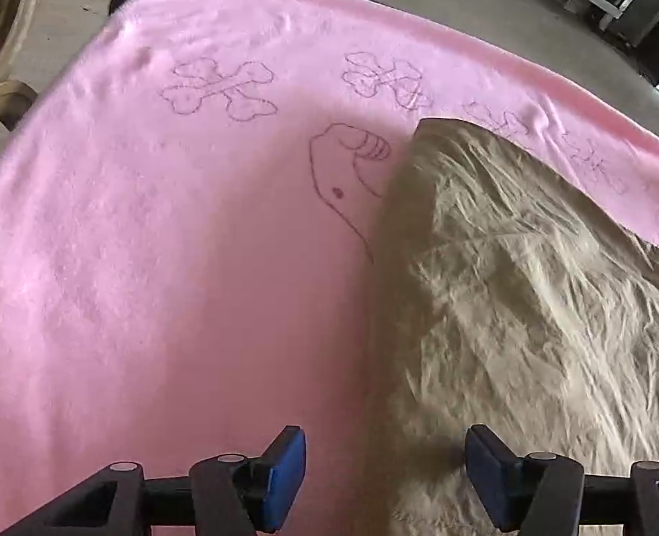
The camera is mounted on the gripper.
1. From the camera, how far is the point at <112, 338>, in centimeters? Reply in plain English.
In camera coordinates, the point at <112, 338> has a depth of 17.7cm.
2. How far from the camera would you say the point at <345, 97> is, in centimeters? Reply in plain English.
The range from the camera to the point at <345, 97> is 30.2cm.
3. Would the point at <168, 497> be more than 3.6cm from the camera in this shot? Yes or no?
Yes.
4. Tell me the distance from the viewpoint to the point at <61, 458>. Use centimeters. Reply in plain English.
From the lens, the point at <61, 458> is about 14.6cm away.
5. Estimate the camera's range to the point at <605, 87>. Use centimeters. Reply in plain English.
The camera sees the point at <605, 87> at a depth of 152.8cm.
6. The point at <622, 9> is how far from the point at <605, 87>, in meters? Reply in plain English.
The straight-line distance between the point at <605, 87> and the point at <622, 9> is 0.532m.
